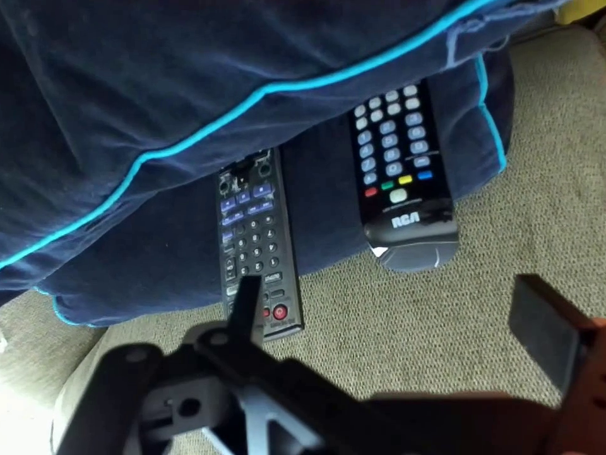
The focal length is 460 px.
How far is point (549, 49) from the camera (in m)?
0.45
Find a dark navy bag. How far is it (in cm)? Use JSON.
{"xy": [86, 114], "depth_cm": 18.4}
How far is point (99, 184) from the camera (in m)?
0.21
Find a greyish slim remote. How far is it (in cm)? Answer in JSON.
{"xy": [259, 240], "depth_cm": 27.6}
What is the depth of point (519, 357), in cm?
33.8
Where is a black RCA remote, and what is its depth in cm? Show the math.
Position in the image: (407, 206)
Opposite edges: (357, 189), (445, 169)
Span in pixels = √((445 - 357)² + (189 - 169)²) = 90 px
True span ≈ 4.5 cm
Depth = focal length × true span / span in pixels = 460 × 4.5 / 90 = 23.0 cm
